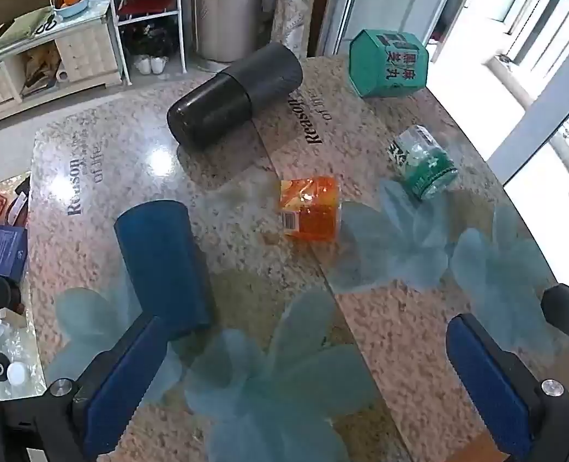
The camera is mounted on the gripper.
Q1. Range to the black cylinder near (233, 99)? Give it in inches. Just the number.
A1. 14.2

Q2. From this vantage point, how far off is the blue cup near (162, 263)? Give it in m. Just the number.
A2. 0.269

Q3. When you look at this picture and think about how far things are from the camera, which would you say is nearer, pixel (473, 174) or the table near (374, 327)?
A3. table near (374, 327)

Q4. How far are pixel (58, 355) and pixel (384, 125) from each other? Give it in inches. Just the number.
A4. 20.0

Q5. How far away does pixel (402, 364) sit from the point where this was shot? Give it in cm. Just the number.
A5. 30.6

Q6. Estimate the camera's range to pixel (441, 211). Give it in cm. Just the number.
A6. 39.7

